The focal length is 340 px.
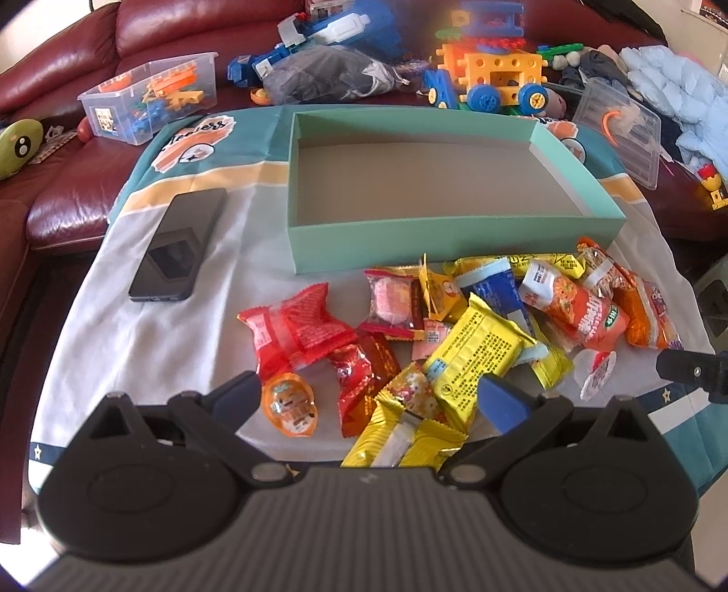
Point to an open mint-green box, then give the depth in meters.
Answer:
(455, 246), 0.310 meters

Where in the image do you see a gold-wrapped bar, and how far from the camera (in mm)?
[400, 437], 202 mm

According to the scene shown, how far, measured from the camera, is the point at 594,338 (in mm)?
257

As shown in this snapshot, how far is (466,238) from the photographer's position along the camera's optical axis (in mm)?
303

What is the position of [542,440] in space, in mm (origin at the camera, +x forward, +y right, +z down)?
(69, 43, 36)

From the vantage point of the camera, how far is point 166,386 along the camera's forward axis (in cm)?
23.7

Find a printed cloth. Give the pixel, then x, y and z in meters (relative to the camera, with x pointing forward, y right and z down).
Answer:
(136, 346), at (0.256, -0.212, 0.050)

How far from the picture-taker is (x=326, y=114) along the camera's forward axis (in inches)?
16.20

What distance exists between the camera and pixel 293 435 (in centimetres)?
21.6

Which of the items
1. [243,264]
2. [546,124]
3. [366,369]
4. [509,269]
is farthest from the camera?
[546,124]

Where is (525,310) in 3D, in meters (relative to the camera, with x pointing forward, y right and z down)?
(0.251, 0.127, 0.015)

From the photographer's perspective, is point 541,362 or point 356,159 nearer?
point 541,362

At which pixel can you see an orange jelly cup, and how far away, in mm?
(289, 405), 221 mm

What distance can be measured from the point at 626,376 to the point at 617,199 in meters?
0.331

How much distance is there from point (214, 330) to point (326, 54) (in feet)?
2.111

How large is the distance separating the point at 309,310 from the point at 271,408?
8.1 cm

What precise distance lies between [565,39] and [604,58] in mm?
164

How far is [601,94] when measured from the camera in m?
0.729

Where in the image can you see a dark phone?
[179, 243]

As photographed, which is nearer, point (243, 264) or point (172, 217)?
point (243, 264)

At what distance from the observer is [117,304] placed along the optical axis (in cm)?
28.6

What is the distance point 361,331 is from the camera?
25.5cm
